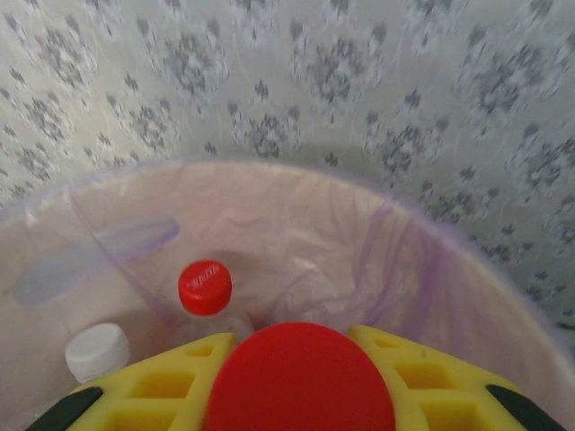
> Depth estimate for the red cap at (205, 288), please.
Its depth is about 7.6 inches.
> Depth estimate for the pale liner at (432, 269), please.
Its depth is about 6.0 inches.
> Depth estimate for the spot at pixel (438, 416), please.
Its depth is about 2.2 inches.
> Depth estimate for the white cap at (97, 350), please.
Its depth is about 8.1 inches.
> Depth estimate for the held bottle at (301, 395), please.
Its depth is about 2.3 inches.
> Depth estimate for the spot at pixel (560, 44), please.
Its depth is about 8.4 inches.
